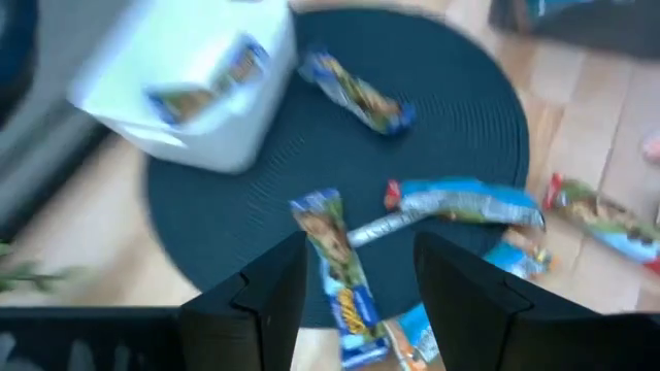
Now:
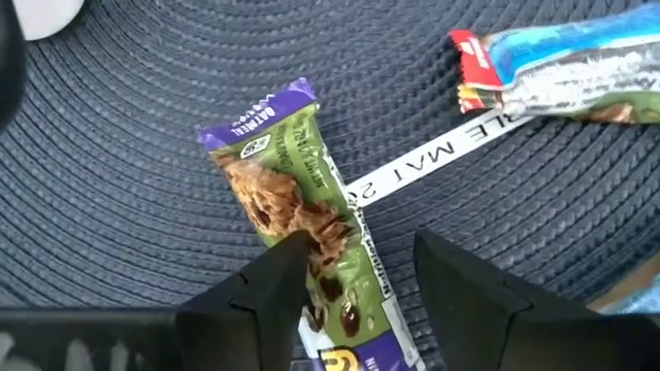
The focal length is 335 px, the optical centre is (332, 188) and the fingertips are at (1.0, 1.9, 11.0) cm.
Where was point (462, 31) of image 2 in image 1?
[390, 179]
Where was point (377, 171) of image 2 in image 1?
[360, 230]
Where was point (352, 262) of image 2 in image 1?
[348, 259]
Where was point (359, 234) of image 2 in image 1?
[353, 252]
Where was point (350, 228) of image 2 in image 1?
[350, 247]
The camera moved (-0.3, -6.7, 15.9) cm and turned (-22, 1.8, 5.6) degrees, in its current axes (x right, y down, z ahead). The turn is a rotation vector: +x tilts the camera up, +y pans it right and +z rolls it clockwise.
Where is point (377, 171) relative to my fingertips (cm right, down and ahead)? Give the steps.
In image 1: (360, 230)
Lens distortion: small
With the camera's turn undone = (360, 230) rotated by (22, -1.8, -5.6) degrees = (348, 97)
Disparity in y = 97 − 171 = -74 px
Pixels from centre = 97 − 188 = -91 px
Depth = (focal length × move down − pixels from centre × move ahead) / disparity = (335 × (-6.7) − (-91) × 15.9) / (-74) = (-2244.5 − (-1446.9)) / (-74) = -797.6 / (-74) = 10.8 cm
Right of the camera = (x − centre x) × depth / focal length = (377 − 332) × 10.8 / 335 = 1.5 cm
Down from the camera = (y − centre y) × depth / focal length = (171 − 188) × 10.8 / 335 = -0.5 cm
From the fingertips = (right, down, depth) − fingertips = (1.5, -0.5, 10.8) − (1.0, 1.9, 11.0) = (0.5, -2.4, -0.2) cm
Between the fingers? no
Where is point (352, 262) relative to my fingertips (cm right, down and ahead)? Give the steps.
In image 1: (348, 259)
Lens distortion: small
With the camera's turn undone = (348, 259) rotated by (22, -1.8, -5.6) degrees = (338, 128)
Disparity in y = 128 − 262 = -134 px
Pixels from centre = 128 − 188 = -60 px
Depth = (focal length × move down − pixels from centre × move ahead) / disparity = (335 × (-6.7) − (-60) × 15.9) / (-134) = (-2244.5 − (-954)) / (-134) = -1290.5 / (-134) = 9.6 cm
Right of the camera = (x − centre x) × depth / focal length = (352 − 332) × 9.6 / 335 = 0.6 cm
Down from the camera = (y − centre y) × depth / focal length = (262 − 188) × 9.6 / 335 = 2.1 cm
From the fingertips = (right, down, depth) − fingertips = (0.6, 2.1, 9.6) − (1.0, 1.9, 11.0) = (-0.4, 0.2, -1.4) cm
Between the fingers? yes
